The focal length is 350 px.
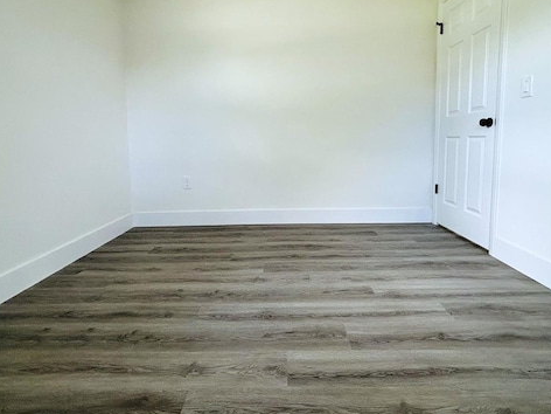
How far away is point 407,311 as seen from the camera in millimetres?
1643

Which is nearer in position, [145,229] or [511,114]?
[511,114]

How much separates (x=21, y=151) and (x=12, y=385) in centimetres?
128

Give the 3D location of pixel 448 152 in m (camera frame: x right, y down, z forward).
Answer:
(1.49, -0.47, 3.04)

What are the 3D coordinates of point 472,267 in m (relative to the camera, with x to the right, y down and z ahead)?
(1.23, 0.37, 2.22)

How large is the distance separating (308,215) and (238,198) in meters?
0.71

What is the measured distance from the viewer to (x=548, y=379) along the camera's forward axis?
116 centimetres

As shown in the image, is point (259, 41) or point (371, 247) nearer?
point (371, 247)

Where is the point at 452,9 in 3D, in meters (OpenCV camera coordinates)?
(1.47, -1.64, 2.91)

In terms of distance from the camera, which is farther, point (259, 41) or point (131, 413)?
point (259, 41)

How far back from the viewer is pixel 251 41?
324 centimetres

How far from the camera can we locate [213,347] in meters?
1.38

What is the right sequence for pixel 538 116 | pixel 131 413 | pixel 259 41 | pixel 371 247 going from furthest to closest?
pixel 259 41 → pixel 371 247 → pixel 538 116 → pixel 131 413

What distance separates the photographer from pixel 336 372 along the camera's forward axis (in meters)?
1.21

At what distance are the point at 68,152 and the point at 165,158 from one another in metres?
1.09

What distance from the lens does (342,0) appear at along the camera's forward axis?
10.4 ft

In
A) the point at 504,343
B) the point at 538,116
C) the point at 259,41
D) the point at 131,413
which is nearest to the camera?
the point at 131,413

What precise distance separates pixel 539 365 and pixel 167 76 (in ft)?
10.9

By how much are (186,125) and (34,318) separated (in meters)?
2.17

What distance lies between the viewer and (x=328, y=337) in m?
1.44

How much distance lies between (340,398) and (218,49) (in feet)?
10.0

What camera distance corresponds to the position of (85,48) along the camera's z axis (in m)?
2.61

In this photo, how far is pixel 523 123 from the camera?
207 cm
